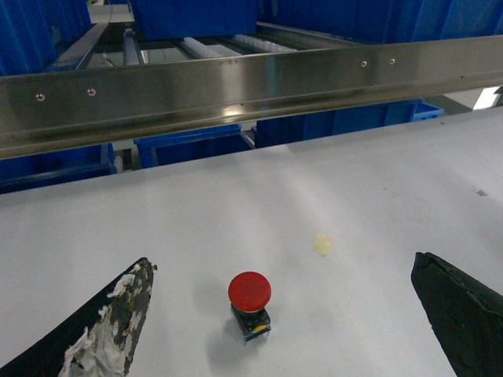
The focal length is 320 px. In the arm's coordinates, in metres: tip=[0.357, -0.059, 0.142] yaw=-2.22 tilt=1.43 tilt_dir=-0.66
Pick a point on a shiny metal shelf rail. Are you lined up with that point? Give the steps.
Shiny metal shelf rail: pixel (51, 111)
Where the gripper would land if lowered vertically: below the picture
Error right in the picture ≈ -0.257 m
Error up in the picture ≈ 0.304 m
Picture right, in the arm's axes = (cos(yaw), sin(yaw)) = (cos(-2.22), sin(-2.22)) = (-0.605, -0.797)
Picture up, in the arm's axes = (-sin(yaw), cos(yaw)) = (0.797, -0.605)
Move = error right × picture right + error up × picture up = -0.257 × (-0.605, -0.797) + 0.304 × (0.797, -0.605) = (0.398, 0.021) m
New position = tip + move = (0.357, -0.059) + (0.398, 0.021) = (0.755, -0.038) m
Length of the move = √(0.398² + 0.021²) = 0.399 m
Lined up (within 0.02 m)? 0.399 ≥ 0.02, so no
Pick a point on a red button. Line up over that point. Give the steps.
Red button: pixel (248, 288)
Where the gripper would land if lowered vertically: below the picture
Error right in the picture ≈ -0.011 m
Error up in the picture ≈ 0.101 m
Picture right, in the arm's axes = (cos(yaw), sin(yaw)) = (cos(-2.22), sin(-2.22)) = (-0.605, -0.797)
Picture up, in the arm's axes = (-sin(yaw), cos(yaw)) = (0.797, -0.605)
Move = error right × picture right + error up × picture up = -0.011 × (-0.605, -0.797) + 0.101 × (0.797, -0.605) = (0.087, -0.052) m
New position = tip + move = (0.357, -0.059) + (0.087, -0.052) = (0.444, -0.111) m
Length of the move = √(0.087² + (-0.052)²) = 0.101 m
Already lined up (within 0.02 m)? 0.101 ≥ 0.02, so no
